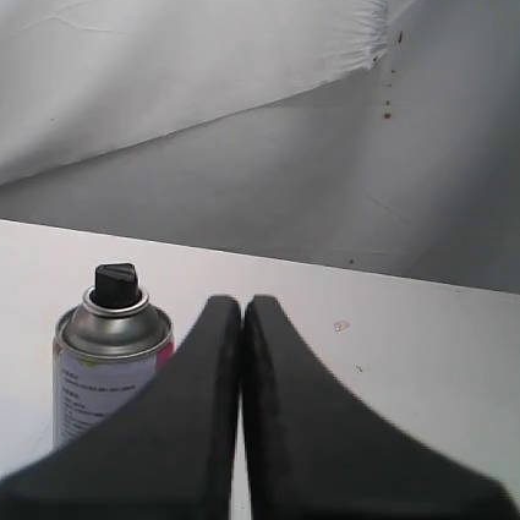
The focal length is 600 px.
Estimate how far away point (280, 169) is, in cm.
100.5
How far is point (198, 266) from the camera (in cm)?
67.3
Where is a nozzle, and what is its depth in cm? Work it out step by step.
Pixel: (114, 280)
Edges: (115, 263), (115, 308)
Size in the image = 308 - 263 = 45 px
True size ≈ 2.2 cm
Depth = focal length × true size / size in the image = 600 × 2.2 / 45 = 29.3 cm
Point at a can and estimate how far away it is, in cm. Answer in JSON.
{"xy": [109, 378], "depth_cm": 28.2}
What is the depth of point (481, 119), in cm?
95.8
